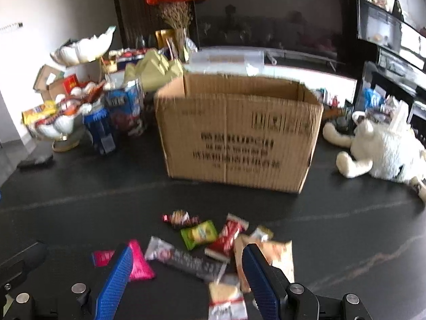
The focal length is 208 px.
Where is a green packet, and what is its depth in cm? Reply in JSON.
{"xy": [199, 233], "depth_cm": 27.8}
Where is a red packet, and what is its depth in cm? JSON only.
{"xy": [226, 236], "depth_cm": 26.1}
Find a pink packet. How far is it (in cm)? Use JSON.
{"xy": [139, 263], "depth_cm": 25.0}
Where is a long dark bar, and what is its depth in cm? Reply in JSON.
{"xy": [188, 261], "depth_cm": 24.6}
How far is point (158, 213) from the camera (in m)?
0.33
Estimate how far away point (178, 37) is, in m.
1.29
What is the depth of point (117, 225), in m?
0.32
